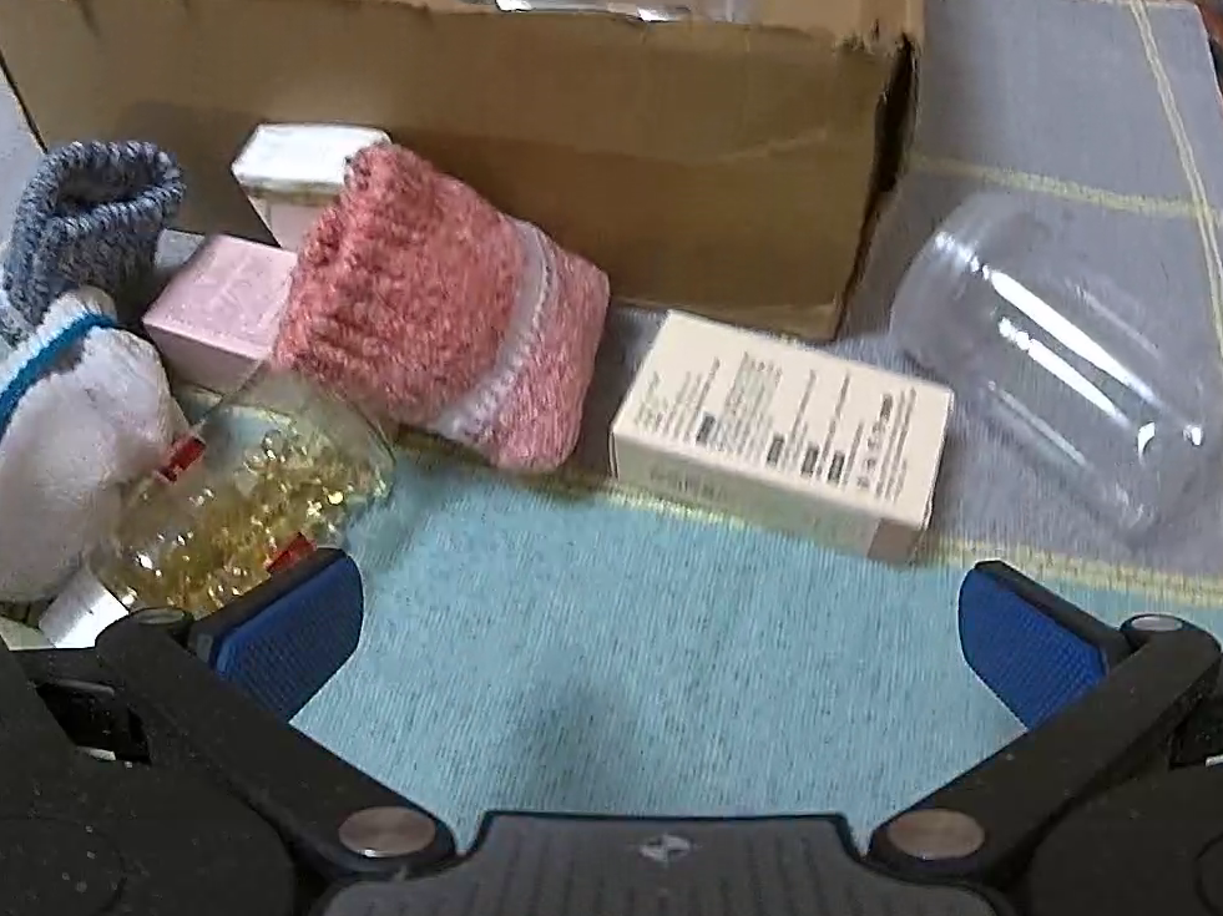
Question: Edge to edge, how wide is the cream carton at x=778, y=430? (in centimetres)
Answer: 4.7 cm

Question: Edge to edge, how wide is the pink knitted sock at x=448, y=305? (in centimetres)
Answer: 8.0 cm

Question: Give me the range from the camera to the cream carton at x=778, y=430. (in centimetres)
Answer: 22.3 cm

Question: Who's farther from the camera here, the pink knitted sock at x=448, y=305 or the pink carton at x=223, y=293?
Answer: the pink carton

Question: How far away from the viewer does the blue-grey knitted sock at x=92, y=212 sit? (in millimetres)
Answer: 220 mm

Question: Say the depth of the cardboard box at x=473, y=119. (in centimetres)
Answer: 22.3 cm

